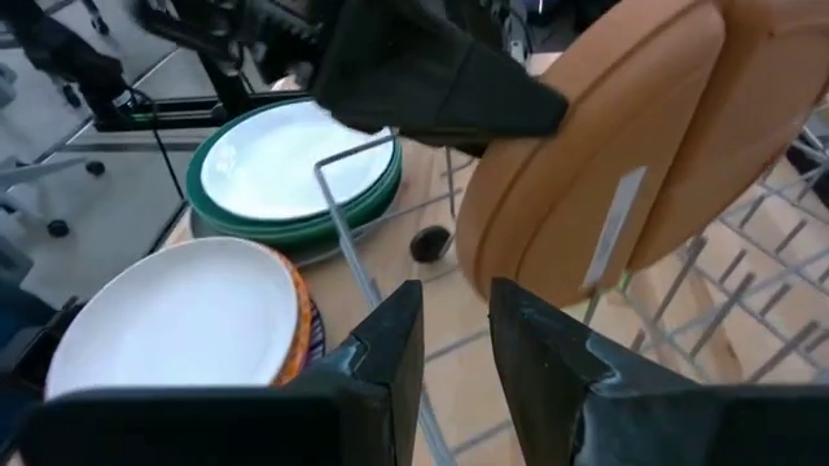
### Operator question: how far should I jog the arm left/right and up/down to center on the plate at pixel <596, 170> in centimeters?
right 4.7 cm, then up 2.8 cm

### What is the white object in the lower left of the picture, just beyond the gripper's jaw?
It is a round white plate.

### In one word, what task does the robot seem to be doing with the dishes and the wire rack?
Racking

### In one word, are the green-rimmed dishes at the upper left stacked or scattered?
Stacked

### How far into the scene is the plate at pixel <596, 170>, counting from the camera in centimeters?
13.1 cm

